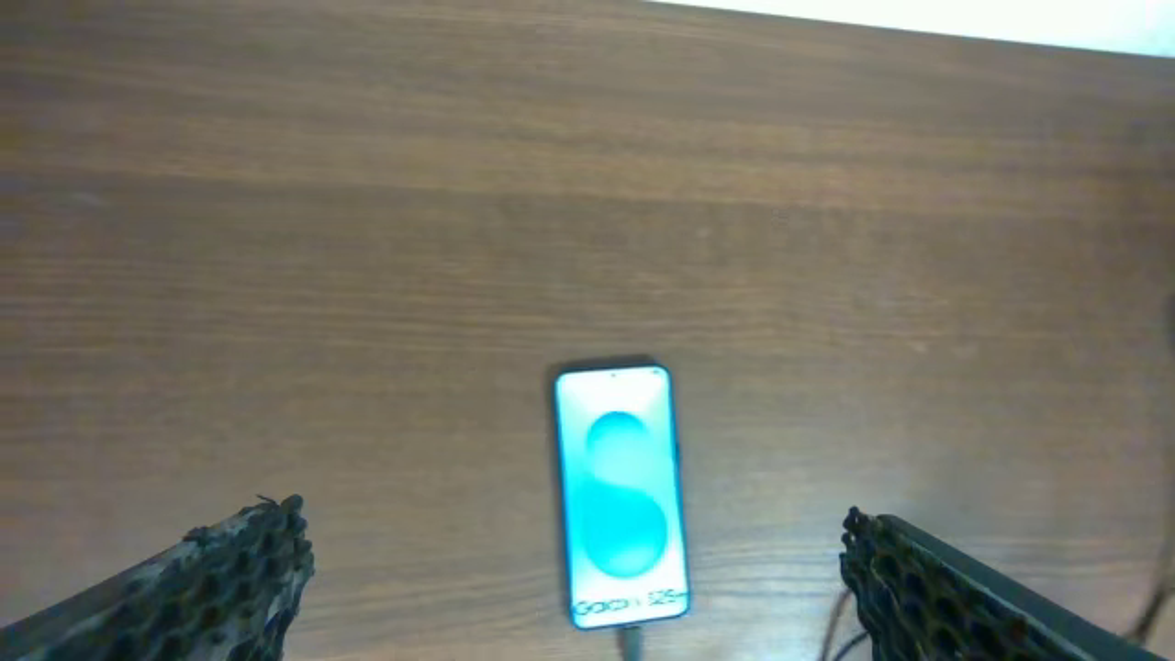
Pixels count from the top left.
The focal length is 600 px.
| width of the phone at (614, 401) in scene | 74 millimetres |
